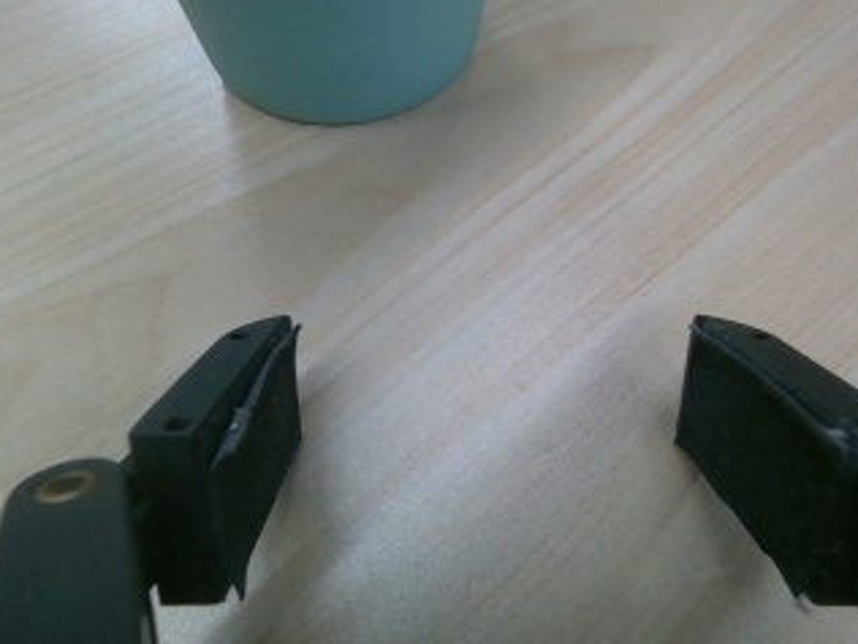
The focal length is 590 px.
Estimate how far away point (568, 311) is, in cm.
11.7
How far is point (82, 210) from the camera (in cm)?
12.9
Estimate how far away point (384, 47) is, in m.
0.123
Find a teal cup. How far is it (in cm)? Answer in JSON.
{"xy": [332, 58], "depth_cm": 12.3}
